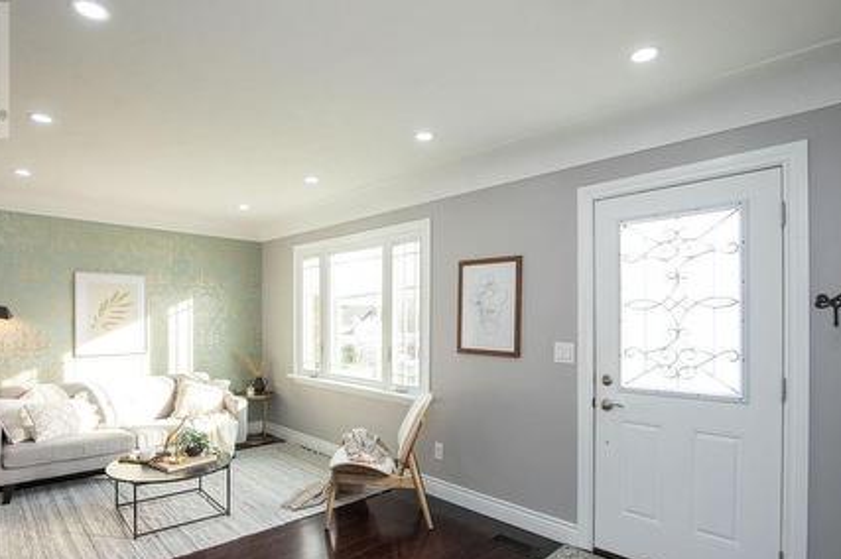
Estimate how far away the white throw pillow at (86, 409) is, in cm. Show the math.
Opposite edges: (79, 392), (93, 430)
True size ≈ 35.5 cm
Size in pixels = √((93 − 79)² + (430 − 392)²) = 40 px
Focal length ≈ 480 px
Depth = focal length × true size / size in pixels = 480 × 35.5 / 40 = 426.0 cm
